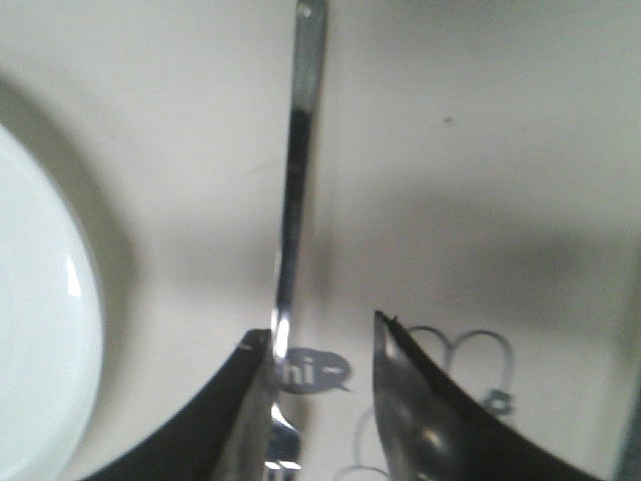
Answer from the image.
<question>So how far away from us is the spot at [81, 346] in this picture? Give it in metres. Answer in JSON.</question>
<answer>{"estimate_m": 0.166}</answer>
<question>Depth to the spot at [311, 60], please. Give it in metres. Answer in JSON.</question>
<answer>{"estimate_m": 0.164}</answer>
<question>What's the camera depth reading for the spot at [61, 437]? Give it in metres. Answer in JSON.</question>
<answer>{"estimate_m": 0.170}</answer>
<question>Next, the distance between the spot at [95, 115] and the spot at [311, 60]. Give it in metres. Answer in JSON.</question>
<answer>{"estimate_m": 0.075}</answer>
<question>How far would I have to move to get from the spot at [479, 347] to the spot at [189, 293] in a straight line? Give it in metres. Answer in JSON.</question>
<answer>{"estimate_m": 0.107}</answer>
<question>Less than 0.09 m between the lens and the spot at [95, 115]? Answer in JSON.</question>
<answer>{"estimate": false}</answer>
